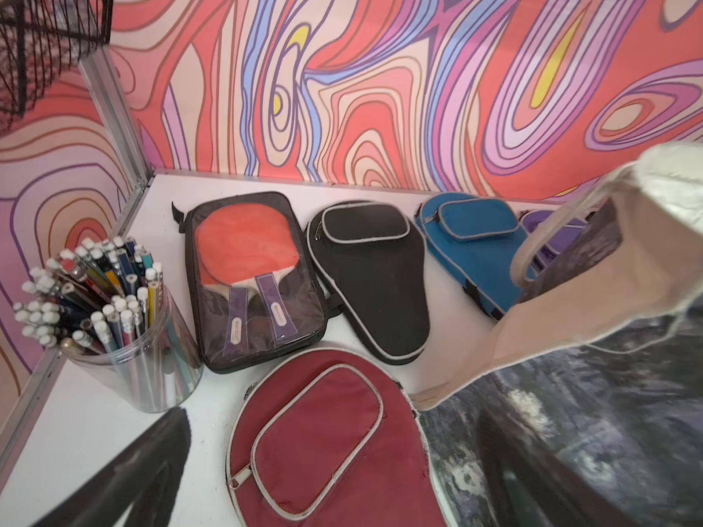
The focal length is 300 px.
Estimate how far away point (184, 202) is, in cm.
52.7
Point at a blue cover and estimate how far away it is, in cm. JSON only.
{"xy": [476, 242], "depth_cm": 51.5}
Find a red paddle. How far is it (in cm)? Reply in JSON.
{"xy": [244, 238], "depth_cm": 46.4}
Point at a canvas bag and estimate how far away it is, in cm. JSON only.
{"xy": [675, 209], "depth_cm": 16.8}
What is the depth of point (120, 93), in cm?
48.3
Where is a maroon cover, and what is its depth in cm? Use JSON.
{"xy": [332, 420], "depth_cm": 30.8}
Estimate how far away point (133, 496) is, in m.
0.069
